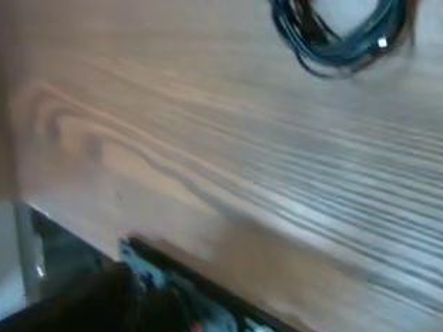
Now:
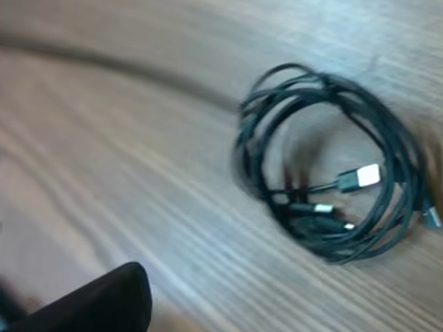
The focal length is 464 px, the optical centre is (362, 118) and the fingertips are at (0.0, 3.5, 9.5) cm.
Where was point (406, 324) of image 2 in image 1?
[425, 149]
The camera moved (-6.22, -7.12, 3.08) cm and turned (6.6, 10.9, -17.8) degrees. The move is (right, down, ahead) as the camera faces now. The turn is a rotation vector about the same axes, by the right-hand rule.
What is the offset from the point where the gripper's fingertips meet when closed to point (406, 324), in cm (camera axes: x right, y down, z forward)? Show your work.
Same point in image 1: (425, 149)
Lens distortion: small
Without the rotation = (425, 149) rotated by (-6.6, -10.9, 17.8) degrees = (317, 207)
Shift in y = 207 - 324 = -117 px
Pixels from centre = 207 - 118 = 89 px
Depth = (focal length * move down - pixels from centre * move ahead) / shift = (464 * (-7.12) - 89 * 3.08) / (-117) = (-3303.68 - 274.12) / (-117) = -3577.8 / (-117) = 30.6 cm
Right of the camera = (x - centre x) * depth / focal length = (406 - 362) * 30.6 / 464 = 2.9 cm
Down from the camera = (y - centre y) * depth / focal length = (324 - 118) * 30.6 / 464 = 13.6 cm
From the fingertips = (right, down, depth) - fingertips = (2.9, 13.6, 30.6) - (0.0, 3.5, 9.5) = (2.9, 10.1, 21.1) cm
Between the fingers? no
